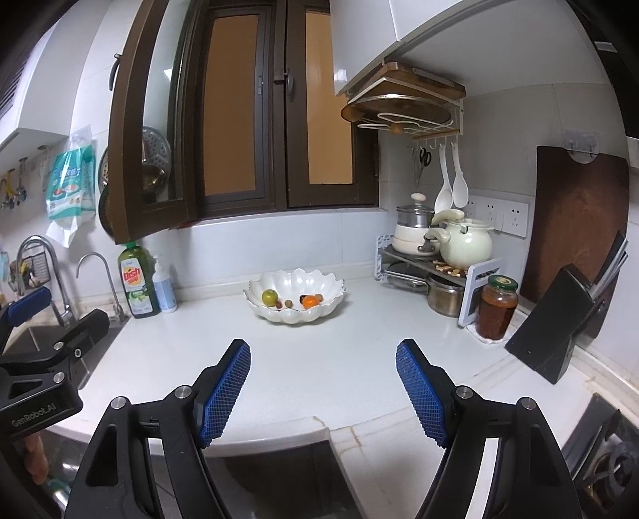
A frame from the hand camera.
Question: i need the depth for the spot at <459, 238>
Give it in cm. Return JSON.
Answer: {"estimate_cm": 55.4}

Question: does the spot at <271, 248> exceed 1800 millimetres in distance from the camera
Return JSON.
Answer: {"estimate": false}

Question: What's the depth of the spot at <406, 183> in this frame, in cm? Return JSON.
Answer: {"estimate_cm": 84.7}

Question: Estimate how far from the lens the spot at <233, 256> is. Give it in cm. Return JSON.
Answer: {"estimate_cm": 77.1}

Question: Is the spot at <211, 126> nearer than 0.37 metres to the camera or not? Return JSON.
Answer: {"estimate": false}

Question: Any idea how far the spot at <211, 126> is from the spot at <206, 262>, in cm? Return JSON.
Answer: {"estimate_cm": 51.5}

